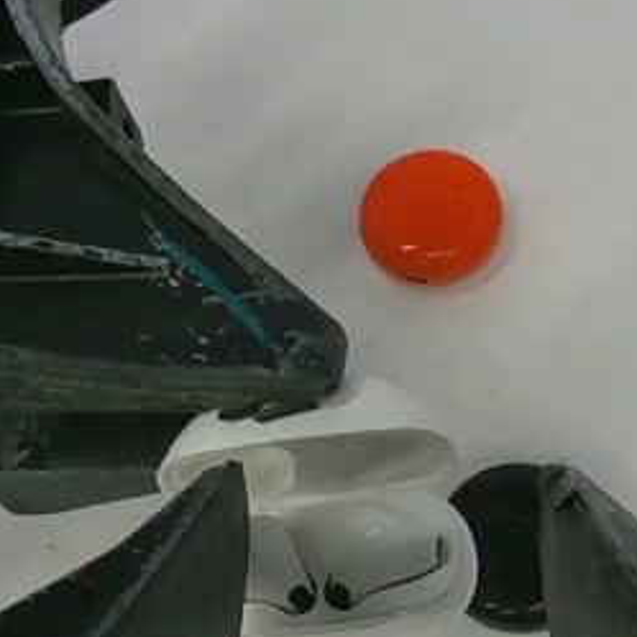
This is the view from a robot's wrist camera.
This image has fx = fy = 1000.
If you read the photo like a line of Hebrew text, does the red disc come before or after the middle?
[A] after
[B] before
B
In a selfie-style mirrored version of this photo, is the red disc on the right side?
[A] no
[B] yes
A
